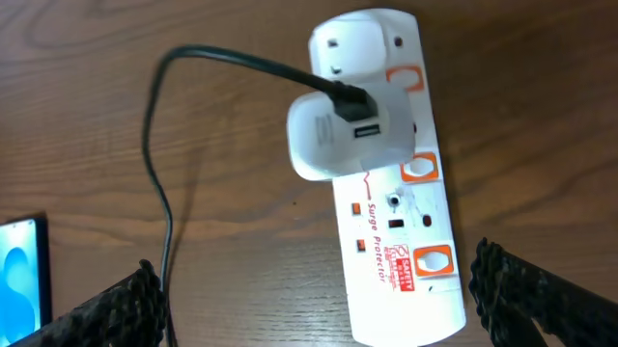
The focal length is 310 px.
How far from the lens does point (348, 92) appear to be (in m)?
0.130

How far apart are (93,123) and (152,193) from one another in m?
0.107

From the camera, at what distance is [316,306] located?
0.222 meters

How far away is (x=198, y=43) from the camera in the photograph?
27.5 cm

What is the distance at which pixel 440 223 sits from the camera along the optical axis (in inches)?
7.00

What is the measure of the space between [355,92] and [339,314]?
157 mm

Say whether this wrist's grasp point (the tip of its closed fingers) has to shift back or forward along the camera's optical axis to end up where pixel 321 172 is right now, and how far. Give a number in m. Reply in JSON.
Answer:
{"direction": "forward", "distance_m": 0.075}

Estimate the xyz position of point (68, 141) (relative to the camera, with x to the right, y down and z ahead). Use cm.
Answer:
(-24.8, -3.2, 32.3)

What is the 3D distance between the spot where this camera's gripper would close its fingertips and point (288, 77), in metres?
0.074

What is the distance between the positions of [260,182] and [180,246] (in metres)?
0.093

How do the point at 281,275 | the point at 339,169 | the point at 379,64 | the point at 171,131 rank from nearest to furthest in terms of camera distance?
the point at 339,169, the point at 379,64, the point at 281,275, the point at 171,131

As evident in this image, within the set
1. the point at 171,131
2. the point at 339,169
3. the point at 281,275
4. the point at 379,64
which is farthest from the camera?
the point at 171,131

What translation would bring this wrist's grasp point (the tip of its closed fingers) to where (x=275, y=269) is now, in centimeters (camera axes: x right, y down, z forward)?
(-2.3, 3.8, 13.9)

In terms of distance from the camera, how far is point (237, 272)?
245 mm

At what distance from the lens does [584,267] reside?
173mm

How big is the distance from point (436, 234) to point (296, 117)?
0.339ft

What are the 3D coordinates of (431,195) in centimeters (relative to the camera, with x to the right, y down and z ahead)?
(7.2, 1.3, 18.0)

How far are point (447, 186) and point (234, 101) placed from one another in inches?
6.84

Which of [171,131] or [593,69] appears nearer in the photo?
[593,69]

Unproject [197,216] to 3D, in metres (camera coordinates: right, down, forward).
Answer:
(-0.091, 0.037, 0.261)

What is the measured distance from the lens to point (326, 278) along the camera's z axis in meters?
0.221

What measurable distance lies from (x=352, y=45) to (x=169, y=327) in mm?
265

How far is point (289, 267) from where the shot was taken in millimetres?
231

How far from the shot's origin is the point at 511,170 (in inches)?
7.38

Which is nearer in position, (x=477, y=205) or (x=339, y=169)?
(x=339, y=169)

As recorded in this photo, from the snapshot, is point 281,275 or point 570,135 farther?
point 281,275

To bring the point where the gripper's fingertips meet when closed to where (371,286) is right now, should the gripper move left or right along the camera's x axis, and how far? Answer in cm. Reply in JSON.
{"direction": "right", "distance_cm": 3.9}
